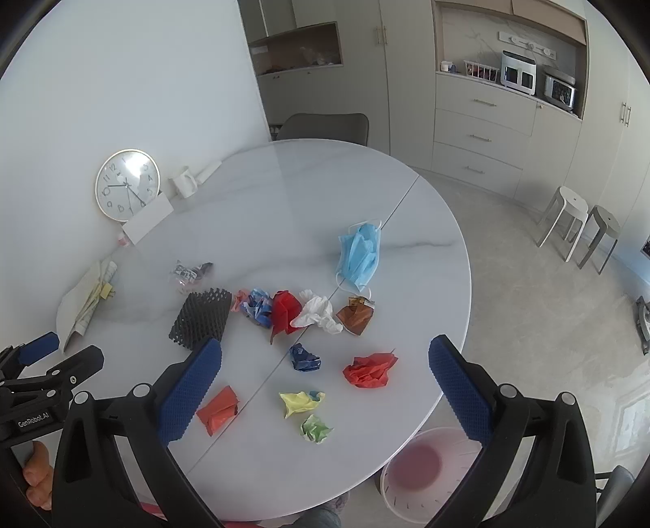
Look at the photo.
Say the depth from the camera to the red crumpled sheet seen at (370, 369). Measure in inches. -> Its depth is about 12in.
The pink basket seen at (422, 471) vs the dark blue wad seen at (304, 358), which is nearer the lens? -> That would be the dark blue wad.
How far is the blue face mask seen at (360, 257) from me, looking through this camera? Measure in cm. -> It's about 44cm away.
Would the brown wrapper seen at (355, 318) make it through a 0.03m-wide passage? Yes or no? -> No
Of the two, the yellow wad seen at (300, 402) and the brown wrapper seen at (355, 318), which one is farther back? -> That would be the brown wrapper.
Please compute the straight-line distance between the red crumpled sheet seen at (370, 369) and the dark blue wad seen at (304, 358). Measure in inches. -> Roughly 4in in a straight line.
